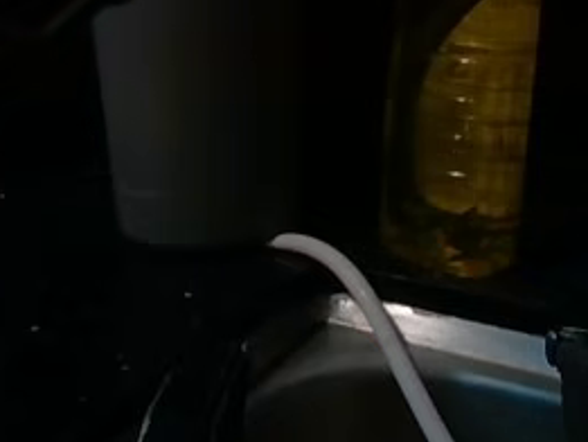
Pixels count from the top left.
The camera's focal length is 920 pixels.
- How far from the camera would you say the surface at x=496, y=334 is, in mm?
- 455 mm
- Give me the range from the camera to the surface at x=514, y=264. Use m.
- 0.491 m
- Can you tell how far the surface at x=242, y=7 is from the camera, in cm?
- 45.9 cm
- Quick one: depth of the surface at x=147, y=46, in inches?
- 18.3 in
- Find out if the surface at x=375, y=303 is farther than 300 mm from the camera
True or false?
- True
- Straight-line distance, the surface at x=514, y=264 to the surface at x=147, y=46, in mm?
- 225 mm
